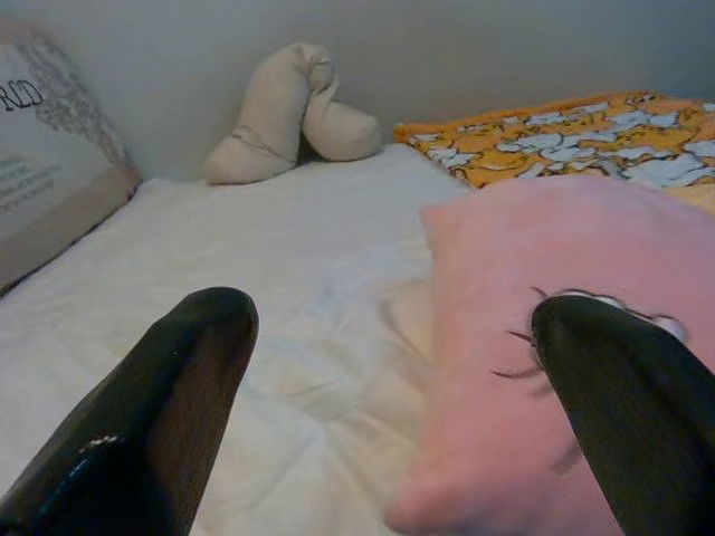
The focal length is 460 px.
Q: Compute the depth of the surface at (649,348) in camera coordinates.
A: It's roughly 0.071 meters from the lens.
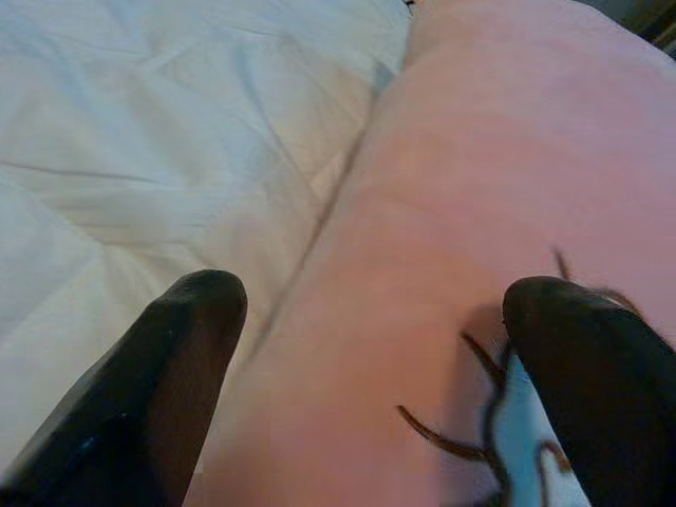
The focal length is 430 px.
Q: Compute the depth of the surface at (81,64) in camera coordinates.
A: It's roughly 0.234 meters from the lens.
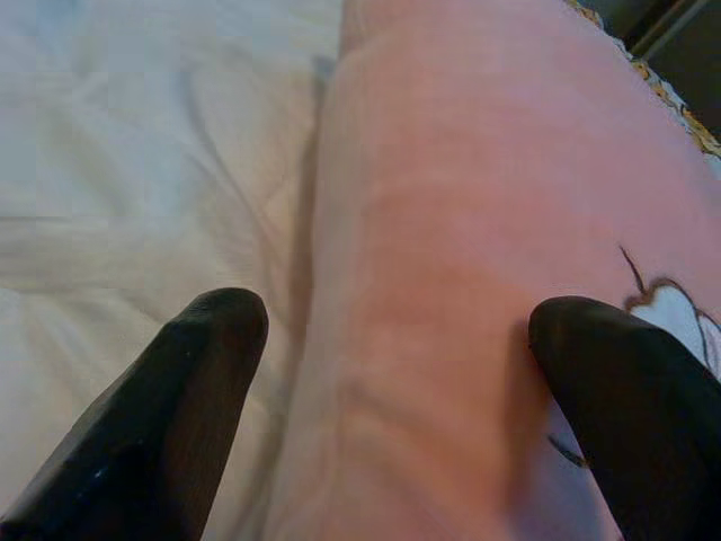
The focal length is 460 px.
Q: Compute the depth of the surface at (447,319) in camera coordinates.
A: It's roughly 0.113 meters from the lens.
